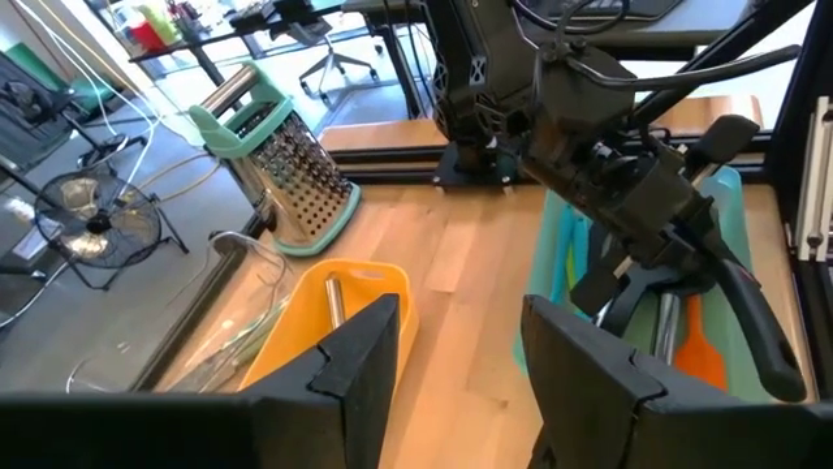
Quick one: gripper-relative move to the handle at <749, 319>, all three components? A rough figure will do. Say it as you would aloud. nineteen centimetres to the right / eight centimetres down / thirteen centimetres forward
